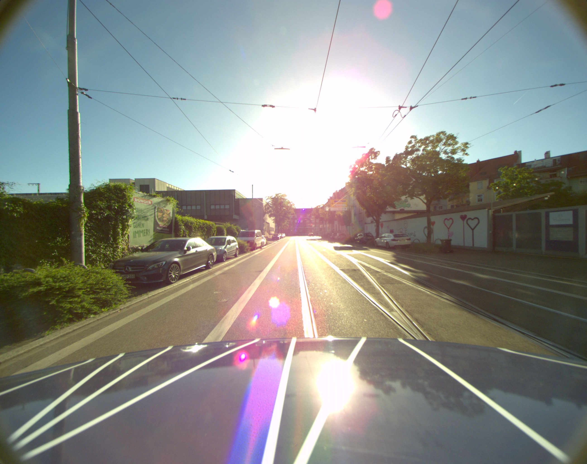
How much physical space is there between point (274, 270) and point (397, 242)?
13.3 m

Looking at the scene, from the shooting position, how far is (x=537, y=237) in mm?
10597

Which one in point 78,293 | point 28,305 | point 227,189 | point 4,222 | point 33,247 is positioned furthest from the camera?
point 227,189

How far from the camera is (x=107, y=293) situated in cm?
446

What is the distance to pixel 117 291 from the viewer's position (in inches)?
192

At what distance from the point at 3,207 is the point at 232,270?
6723 mm

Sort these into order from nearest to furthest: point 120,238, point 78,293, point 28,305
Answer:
point 28,305, point 78,293, point 120,238

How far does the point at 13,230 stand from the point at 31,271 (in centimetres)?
128

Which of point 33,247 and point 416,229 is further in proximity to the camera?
point 416,229

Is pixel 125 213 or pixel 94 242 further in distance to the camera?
pixel 125 213

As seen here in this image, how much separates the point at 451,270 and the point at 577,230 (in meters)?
6.06

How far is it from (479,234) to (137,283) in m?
18.5

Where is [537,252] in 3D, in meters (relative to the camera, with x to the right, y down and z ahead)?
(12.46, 0.91, 10.59)

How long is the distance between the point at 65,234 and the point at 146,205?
13.6 feet

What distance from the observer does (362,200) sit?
77.7 ft

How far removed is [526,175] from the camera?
126 ft

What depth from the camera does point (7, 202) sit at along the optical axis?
5.80 metres

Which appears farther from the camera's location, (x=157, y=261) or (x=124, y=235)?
(x=124, y=235)

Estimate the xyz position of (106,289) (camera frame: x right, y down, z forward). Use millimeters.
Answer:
(-4193, 1231, 4587)

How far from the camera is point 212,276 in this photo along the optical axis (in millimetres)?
8444

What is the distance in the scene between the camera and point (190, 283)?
23.8 ft

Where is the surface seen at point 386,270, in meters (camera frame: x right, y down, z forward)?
(3.99, 1.56, 8.97)

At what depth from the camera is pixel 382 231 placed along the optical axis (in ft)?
95.4
